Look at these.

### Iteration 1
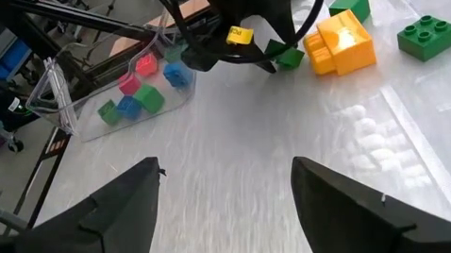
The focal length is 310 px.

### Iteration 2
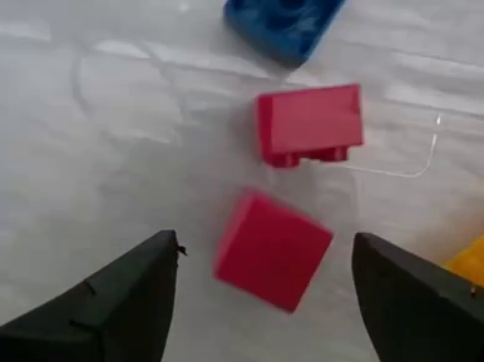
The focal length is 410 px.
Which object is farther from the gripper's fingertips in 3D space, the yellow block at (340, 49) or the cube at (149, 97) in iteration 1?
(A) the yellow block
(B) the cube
B
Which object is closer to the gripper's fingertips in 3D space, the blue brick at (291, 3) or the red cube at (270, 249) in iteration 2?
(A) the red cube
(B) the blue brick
A
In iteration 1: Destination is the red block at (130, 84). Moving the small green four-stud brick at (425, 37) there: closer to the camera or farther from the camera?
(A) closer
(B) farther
B
